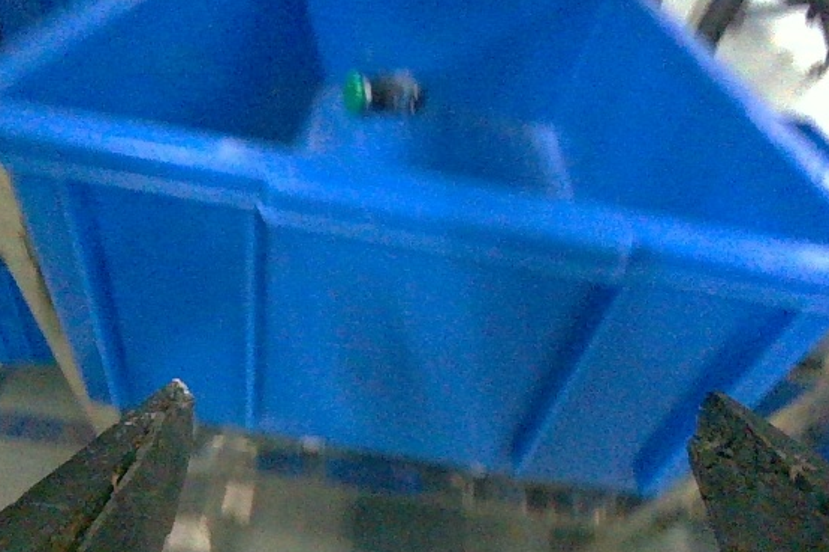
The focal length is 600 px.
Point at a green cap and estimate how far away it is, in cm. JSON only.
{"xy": [355, 84], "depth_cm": 56.5}
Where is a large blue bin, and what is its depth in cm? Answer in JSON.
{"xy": [512, 278], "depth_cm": 21.0}
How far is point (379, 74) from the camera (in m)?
0.604
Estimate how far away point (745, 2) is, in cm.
83.9
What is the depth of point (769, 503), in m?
0.080
